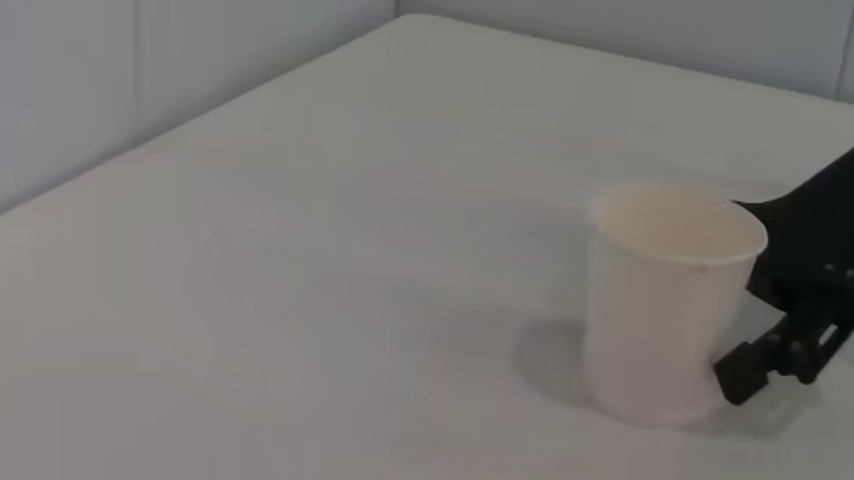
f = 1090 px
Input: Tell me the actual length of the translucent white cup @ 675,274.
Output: Maybe 4.0 in.
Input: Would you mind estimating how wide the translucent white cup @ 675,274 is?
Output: Close to 2.2 in.
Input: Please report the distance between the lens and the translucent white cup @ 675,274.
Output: Somewhere near 16.3 in.
